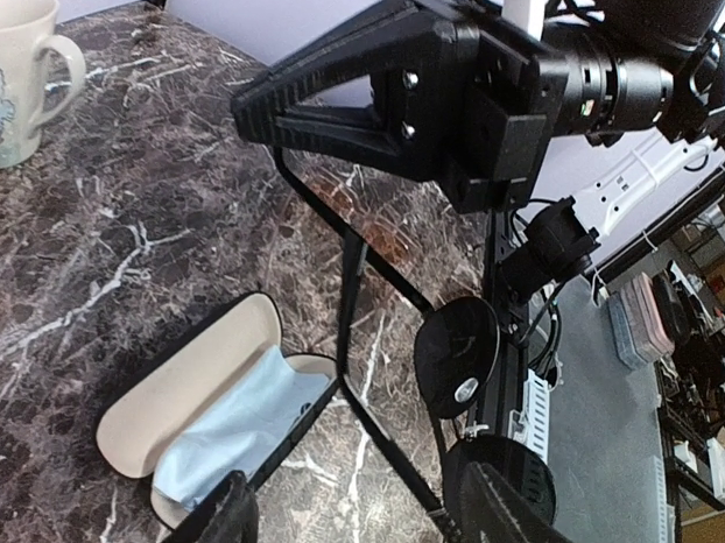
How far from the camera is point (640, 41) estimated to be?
0.120m

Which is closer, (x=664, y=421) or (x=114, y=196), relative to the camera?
(x=114, y=196)

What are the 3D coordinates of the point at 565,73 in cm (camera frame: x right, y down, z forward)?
(6.3, -6.1, 10.2)

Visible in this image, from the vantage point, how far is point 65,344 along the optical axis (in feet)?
0.712

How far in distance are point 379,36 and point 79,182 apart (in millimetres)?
306

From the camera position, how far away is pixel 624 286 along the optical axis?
0.684m

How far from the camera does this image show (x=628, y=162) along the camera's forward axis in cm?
37.0

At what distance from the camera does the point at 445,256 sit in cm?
49.8

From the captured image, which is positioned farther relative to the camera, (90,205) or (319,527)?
(90,205)

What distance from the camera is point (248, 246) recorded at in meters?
0.349

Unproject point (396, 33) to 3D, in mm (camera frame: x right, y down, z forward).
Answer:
(12, -78, 115)

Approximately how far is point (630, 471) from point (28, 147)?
83.3 cm

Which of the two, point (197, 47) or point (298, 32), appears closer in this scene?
point (197, 47)

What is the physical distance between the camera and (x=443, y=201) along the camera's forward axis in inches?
22.70

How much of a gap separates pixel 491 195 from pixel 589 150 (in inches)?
22.90

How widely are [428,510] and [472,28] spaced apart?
12.84 inches

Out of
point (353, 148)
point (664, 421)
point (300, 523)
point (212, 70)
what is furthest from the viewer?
point (664, 421)

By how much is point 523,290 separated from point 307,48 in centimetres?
44.7

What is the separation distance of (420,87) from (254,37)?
0.639 m

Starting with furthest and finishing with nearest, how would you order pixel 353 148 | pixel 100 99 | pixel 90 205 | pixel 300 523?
pixel 100 99, pixel 90 205, pixel 300 523, pixel 353 148

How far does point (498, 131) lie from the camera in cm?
11.7

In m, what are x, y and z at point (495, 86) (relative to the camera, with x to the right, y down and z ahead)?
(0.044, -0.061, 0.117)

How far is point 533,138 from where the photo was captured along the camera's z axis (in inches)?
4.63
